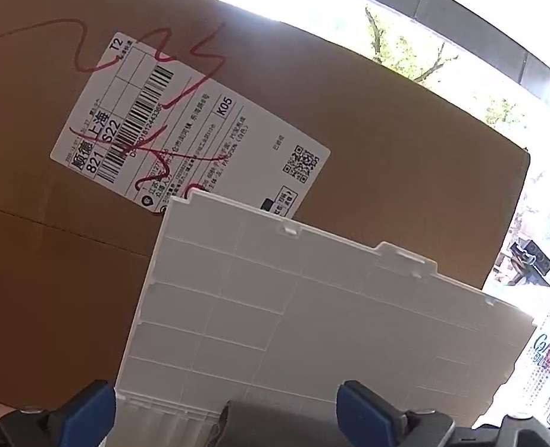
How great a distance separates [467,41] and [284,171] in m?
3.957

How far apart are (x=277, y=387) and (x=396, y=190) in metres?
0.126

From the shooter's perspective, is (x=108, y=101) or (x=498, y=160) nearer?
(x=108, y=101)

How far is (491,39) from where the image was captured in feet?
11.286

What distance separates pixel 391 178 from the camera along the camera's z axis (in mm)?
244

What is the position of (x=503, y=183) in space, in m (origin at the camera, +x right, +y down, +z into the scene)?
(0.147, -0.029, 0.259)

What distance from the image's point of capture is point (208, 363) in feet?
0.611

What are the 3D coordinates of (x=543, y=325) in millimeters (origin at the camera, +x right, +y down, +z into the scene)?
(305, 103, 427)

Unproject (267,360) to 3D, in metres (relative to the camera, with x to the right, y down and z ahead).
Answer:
(-0.003, 0.060, 0.190)

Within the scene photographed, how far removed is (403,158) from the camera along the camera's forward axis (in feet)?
0.797

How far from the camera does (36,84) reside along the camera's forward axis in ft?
0.657

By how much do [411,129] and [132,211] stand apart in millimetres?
159

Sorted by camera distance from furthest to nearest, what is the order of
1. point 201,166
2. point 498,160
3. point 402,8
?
point 402,8 → point 498,160 → point 201,166

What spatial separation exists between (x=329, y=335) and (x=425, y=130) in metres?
0.131

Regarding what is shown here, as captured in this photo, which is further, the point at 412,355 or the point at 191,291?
the point at 412,355

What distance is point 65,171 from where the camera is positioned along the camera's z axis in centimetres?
21.3

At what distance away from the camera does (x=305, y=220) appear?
0.240m

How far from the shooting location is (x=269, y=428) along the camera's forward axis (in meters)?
0.189

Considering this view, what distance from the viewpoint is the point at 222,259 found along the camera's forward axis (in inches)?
6.79

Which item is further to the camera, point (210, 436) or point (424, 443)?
point (210, 436)

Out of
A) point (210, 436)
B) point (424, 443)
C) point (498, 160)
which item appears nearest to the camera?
point (424, 443)

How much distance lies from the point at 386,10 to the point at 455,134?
368.9 centimetres

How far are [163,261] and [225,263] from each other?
24 millimetres
